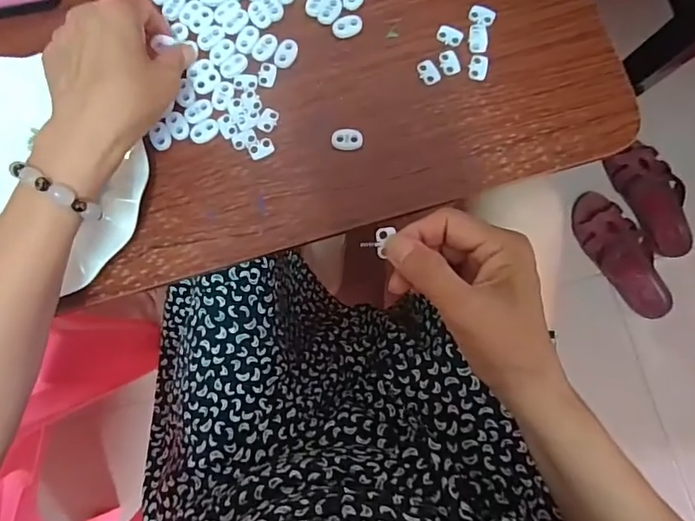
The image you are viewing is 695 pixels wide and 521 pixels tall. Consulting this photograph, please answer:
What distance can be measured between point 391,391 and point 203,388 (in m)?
0.178

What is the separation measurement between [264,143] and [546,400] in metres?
0.254

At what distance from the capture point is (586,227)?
0.901m

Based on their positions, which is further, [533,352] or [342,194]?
[342,194]

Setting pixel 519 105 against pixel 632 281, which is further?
pixel 632 281

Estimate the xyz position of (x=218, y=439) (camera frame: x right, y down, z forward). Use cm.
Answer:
(-11.7, 16.0, 45.5)

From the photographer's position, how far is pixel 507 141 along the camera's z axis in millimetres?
389

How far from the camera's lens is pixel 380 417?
500 mm

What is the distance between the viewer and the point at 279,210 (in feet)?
1.253

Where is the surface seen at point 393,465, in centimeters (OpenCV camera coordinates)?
(3.6, 16.9, 43.5)

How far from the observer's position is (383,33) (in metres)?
0.393

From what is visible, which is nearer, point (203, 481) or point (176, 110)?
point (176, 110)

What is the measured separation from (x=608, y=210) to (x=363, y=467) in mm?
677

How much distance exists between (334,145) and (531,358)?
0.198m

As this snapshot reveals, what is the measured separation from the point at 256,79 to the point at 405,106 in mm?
116

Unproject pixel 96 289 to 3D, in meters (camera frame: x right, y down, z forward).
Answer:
(-0.190, 0.022, 0.369)

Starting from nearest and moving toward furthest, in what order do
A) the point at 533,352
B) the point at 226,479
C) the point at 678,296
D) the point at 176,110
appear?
1. the point at 533,352
2. the point at 176,110
3. the point at 226,479
4. the point at 678,296

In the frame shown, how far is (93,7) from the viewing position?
296 mm

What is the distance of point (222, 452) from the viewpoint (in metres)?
0.452

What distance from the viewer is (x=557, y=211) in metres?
0.473

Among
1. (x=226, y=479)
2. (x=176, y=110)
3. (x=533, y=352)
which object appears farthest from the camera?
(x=226, y=479)

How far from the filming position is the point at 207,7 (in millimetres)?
386

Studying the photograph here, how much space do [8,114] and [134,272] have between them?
6.97 inches
